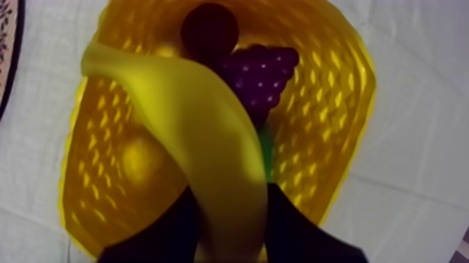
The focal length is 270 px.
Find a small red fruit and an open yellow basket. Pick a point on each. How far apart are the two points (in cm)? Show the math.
Small red fruit: pixel (209, 28), depth ≈ 18.6 cm
Open yellow basket: pixel (335, 105), depth ≈ 20.0 cm
Difference in the image plane ≈ 11.0 cm
Depth difference = 20.0 - 18.6 = 1.4 cm
Straight-line distance = √(difference in the image plane² + depth difference²) = √(11.0² + 1.4²) = 11.1 cm
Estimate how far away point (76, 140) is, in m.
0.137
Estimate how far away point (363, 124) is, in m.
0.170
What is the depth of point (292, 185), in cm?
22.3
